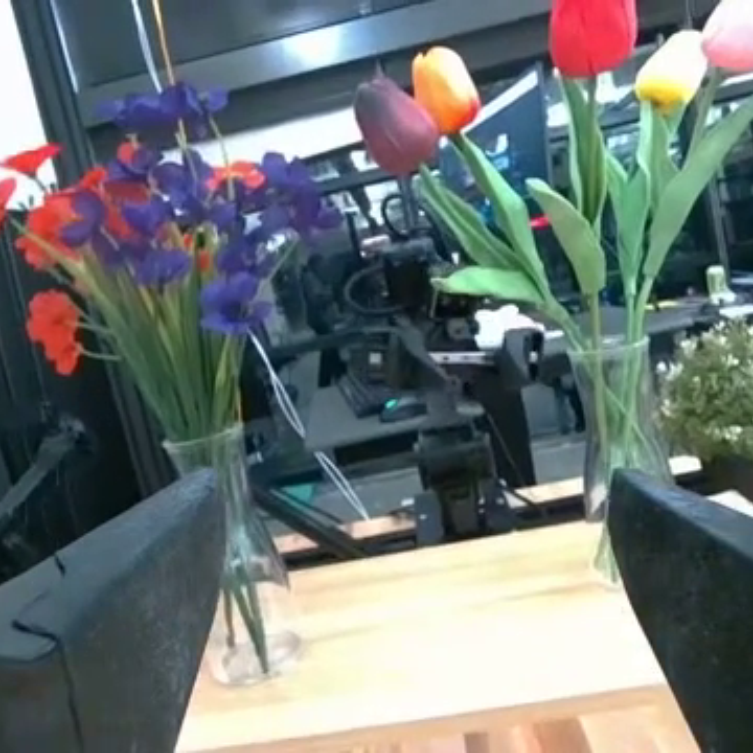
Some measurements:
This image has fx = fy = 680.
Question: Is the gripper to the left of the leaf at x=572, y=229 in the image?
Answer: Yes

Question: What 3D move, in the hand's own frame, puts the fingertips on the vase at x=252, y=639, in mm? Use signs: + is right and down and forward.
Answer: (-76, 222, 216)

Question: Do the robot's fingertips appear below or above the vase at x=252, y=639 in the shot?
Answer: Above

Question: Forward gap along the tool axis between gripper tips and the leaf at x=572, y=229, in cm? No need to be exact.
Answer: 24

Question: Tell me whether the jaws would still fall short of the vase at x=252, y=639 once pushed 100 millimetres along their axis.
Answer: Yes

